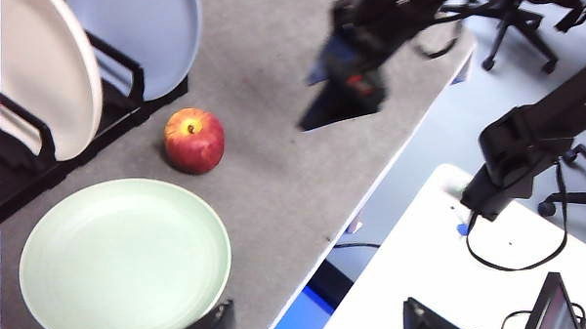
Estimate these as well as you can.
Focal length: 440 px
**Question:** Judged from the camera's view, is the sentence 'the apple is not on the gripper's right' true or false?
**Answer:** True

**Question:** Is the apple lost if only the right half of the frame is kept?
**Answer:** Yes

